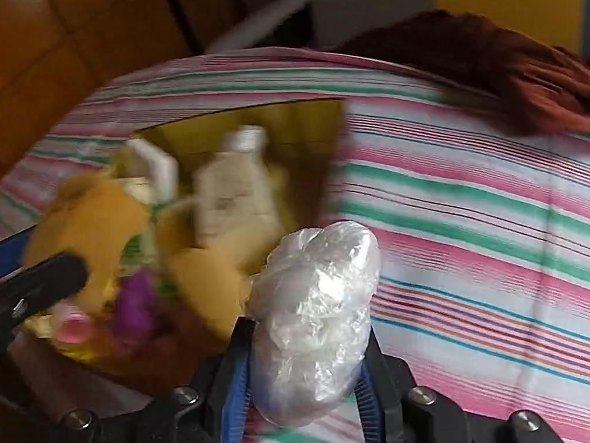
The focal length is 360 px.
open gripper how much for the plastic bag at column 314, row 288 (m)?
0.037 meters
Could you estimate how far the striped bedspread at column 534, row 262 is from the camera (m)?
0.224 meters
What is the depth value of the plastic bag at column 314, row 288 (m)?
0.097 meters
